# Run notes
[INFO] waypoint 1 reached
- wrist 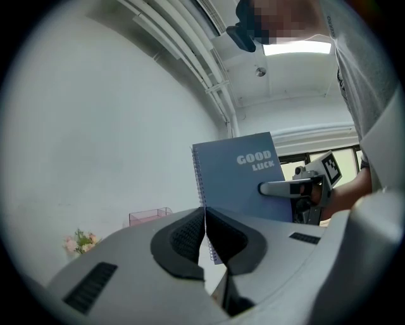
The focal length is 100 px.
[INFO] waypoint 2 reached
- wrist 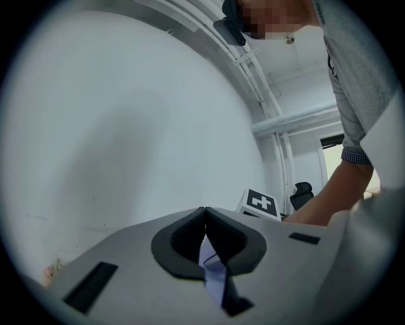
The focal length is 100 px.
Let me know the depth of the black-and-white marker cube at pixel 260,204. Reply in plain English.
The range from the camera to the black-and-white marker cube at pixel 260,204 is 6.7 inches.
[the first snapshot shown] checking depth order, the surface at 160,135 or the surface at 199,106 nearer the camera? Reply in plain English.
Of the surface at 199,106 and the surface at 160,135, the one nearer the lens is the surface at 160,135.
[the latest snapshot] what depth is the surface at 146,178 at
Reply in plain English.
Looking through the camera, the surface at 146,178 is about 11.5 inches away.
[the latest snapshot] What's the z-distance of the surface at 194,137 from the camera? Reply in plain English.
The picture puts the surface at 194,137 at a depth of 19.2 inches.
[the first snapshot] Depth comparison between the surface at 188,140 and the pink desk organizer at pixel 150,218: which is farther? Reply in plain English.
Between the surface at 188,140 and the pink desk organizer at pixel 150,218, the greater distance from the camera belongs to the surface at 188,140.
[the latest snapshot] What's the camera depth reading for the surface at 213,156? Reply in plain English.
From the lens, the surface at 213,156 is about 22.6 inches away.
